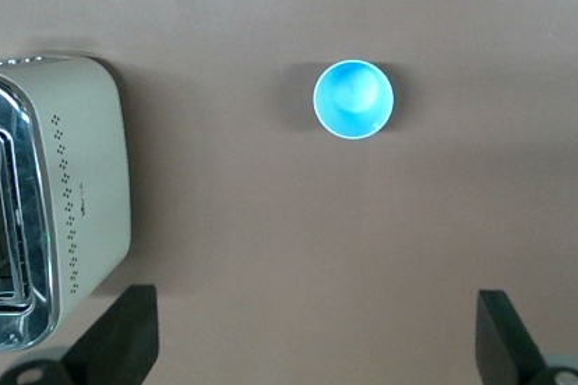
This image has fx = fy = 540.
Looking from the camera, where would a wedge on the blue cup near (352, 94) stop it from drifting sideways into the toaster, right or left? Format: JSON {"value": "left"}
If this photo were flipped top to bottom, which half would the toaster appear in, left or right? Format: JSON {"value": "left"}
